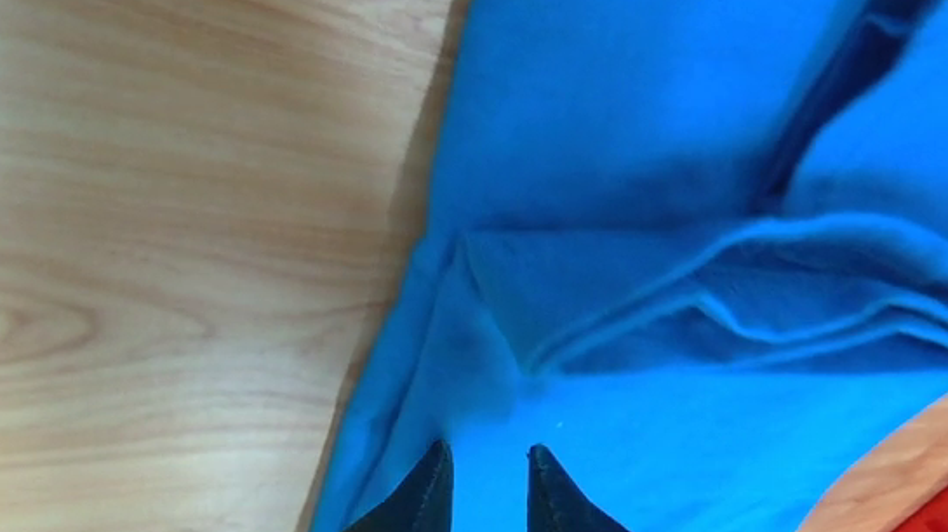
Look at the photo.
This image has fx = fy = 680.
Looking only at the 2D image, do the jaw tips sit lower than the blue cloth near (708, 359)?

Yes.

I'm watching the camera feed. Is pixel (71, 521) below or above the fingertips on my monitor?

Pixel (71, 521) appears below the fingertips in the frame.

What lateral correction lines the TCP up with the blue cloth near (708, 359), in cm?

From here, 4.2 cm right.

